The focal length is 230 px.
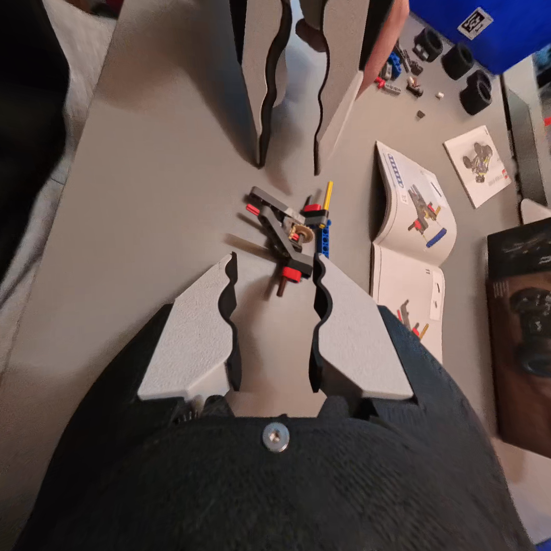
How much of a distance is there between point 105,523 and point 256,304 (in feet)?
0.462

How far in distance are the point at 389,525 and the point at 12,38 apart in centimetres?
26.9

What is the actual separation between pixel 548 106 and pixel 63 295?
3172 millimetres

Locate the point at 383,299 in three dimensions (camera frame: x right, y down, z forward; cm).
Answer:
(10.8, 2.4, 23.0)

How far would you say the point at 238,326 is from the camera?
0.555 feet

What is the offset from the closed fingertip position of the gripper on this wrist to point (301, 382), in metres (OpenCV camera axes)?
(0.020, 0.099, 0.029)

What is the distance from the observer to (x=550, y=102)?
1.812m

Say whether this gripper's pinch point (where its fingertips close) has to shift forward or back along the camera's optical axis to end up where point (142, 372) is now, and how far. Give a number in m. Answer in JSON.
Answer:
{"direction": "back", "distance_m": 0.086}

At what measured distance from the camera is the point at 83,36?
0.699 feet

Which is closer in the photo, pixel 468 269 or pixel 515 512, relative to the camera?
pixel 515 512

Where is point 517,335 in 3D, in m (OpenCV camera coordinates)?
(0.282, 0.070, 0.269)

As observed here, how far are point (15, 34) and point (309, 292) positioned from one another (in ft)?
0.818

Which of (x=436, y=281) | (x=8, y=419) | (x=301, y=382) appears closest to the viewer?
(x=8, y=419)

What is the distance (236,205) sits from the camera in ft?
0.608

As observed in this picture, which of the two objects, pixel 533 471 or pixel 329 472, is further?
pixel 533 471

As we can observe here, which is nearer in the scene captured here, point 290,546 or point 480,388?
point 290,546

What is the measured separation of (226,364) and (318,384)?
31 millimetres

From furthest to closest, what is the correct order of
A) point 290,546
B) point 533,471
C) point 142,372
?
point 533,471 > point 142,372 > point 290,546

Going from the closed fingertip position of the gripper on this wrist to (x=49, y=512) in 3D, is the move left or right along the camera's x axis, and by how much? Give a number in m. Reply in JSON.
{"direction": "left", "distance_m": 0.042}

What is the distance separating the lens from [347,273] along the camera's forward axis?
0.719 ft

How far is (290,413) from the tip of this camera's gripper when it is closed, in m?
0.120

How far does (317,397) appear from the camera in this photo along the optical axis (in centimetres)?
18.5

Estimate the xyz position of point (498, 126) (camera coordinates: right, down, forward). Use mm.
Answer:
(397, -267, 413)

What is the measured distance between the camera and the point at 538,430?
0.238m

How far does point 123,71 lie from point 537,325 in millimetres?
457

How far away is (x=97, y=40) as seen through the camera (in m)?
0.218

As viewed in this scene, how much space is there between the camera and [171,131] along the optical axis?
17.4 centimetres
